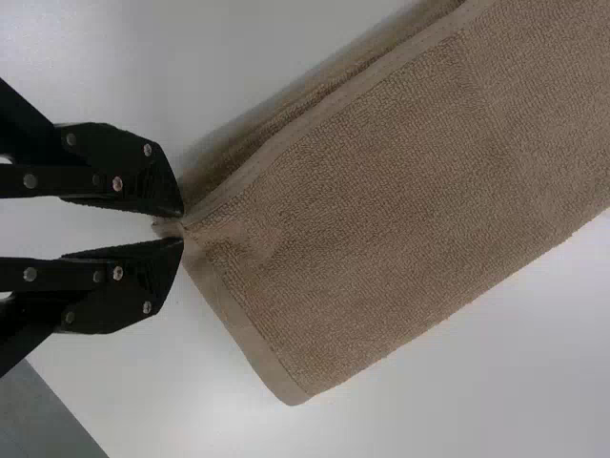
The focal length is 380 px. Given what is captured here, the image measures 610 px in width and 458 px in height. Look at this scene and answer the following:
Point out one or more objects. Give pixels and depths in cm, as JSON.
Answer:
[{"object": "towel", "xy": [381, 210], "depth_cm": 22.1}]

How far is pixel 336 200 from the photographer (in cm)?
21.6

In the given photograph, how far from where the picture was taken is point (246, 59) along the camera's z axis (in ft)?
0.63

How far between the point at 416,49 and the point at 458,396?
0.809 ft

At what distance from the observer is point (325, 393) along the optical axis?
0.869 feet

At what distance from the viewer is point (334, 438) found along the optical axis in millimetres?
278

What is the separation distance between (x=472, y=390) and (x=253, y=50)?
28.0 cm

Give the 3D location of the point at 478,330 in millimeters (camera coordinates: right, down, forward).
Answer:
(121, 75, 267)

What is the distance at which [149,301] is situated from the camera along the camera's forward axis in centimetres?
15.0

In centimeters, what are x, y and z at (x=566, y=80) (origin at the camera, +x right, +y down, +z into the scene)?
(15.3, -8.7, 22.1)

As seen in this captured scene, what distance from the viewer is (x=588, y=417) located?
1.019 ft

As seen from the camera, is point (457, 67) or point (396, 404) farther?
point (396, 404)

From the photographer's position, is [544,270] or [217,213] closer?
[217,213]

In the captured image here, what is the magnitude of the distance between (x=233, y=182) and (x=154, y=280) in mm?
71

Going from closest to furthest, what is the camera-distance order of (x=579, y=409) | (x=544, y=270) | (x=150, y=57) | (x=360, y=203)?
(x=150, y=57), (x=360, y=203), (x=544, y=270), (x=579, y=409)

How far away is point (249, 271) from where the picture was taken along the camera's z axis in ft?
0.71

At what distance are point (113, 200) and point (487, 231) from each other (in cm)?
20.8

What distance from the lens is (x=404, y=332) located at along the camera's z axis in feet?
0.79
